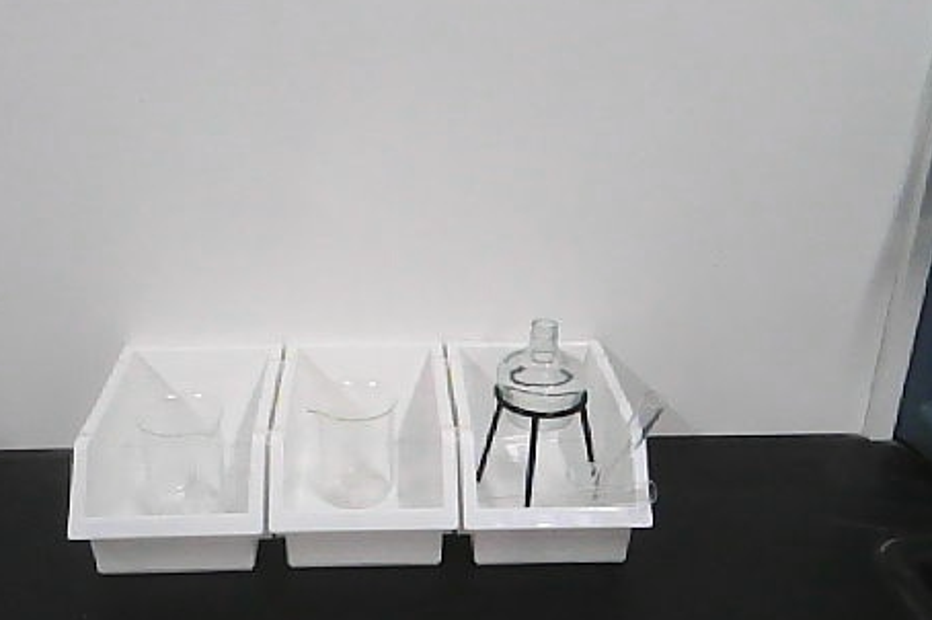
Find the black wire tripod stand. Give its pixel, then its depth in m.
(532, 434), 1.019 m
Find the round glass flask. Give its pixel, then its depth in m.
(545, 376), 0.892 m
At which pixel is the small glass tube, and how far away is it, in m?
(637, 438), 0.836 m
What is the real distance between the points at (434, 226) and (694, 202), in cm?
24.7
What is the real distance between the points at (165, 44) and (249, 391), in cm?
33.3
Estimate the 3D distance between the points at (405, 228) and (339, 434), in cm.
21.5
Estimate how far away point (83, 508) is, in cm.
81.5
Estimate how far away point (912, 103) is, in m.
0.927
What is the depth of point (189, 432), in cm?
100.5
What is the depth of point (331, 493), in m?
0.947
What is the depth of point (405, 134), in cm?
92.2
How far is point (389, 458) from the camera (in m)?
0.994
